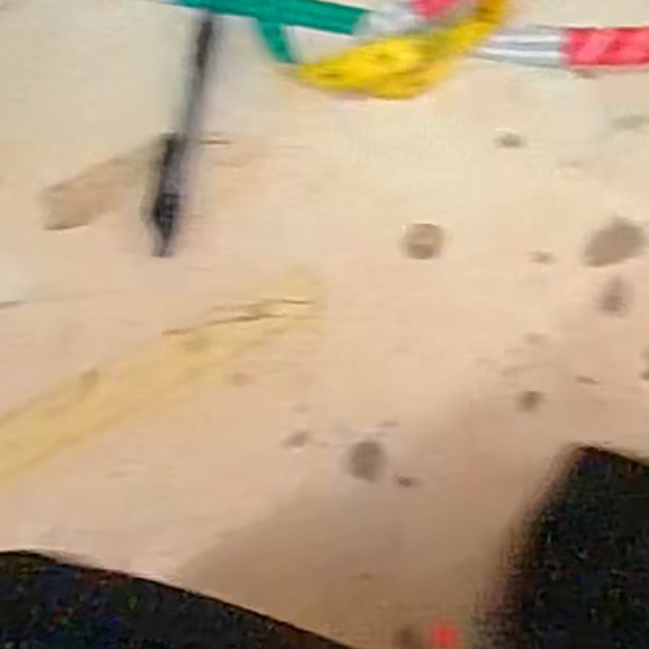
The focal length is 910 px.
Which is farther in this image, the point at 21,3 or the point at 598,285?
the point at 21,3

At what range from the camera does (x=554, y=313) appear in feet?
1.26

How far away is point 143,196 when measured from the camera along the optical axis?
409mm

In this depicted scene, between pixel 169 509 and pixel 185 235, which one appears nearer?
pixel 169 509

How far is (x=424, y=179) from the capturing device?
0.41m

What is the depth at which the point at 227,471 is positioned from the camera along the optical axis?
35.4 centimetres

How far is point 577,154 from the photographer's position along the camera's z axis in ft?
1.36

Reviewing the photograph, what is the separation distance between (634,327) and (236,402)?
16.8 centimetres

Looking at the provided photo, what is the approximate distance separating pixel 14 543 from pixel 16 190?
0.532 ft

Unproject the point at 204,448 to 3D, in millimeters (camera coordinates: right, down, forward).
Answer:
(-46, 47, 359)

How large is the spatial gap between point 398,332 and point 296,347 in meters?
0.04

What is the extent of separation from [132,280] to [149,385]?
0.05 meters

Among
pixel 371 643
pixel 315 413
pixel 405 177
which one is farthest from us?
pixel 405 177

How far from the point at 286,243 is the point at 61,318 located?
99 millimetres

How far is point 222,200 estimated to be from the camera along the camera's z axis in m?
0.41

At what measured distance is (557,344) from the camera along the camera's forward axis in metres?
0.38

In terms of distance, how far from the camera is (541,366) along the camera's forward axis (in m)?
0.37

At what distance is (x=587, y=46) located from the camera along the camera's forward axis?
433 mm

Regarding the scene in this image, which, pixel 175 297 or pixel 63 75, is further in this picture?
pixel 63 75

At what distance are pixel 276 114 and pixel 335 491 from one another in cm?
17.8

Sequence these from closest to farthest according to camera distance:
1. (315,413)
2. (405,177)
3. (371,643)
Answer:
(371,643) → (315,413) → (405,177)

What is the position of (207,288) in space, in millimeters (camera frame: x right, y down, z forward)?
(-49, -15, 391)

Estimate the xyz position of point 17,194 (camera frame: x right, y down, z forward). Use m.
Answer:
(-0.137, -0.058, 0.416)
